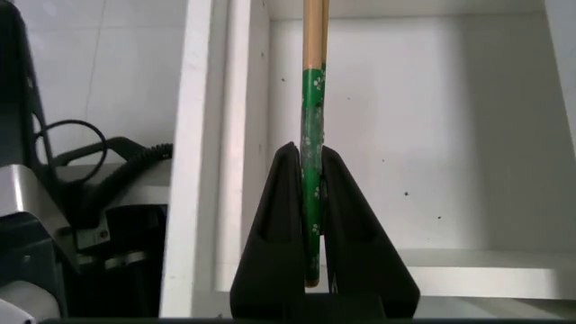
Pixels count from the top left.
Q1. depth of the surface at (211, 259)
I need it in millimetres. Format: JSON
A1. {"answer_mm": 191}

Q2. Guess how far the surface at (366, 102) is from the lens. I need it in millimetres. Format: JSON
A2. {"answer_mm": 337}

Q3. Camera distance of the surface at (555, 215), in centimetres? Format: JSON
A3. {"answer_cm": 29.8}

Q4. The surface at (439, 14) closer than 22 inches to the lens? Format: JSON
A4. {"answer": true}

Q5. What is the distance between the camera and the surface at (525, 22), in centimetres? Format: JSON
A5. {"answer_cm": 33.1}

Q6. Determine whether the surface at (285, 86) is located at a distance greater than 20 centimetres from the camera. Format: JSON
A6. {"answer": true}

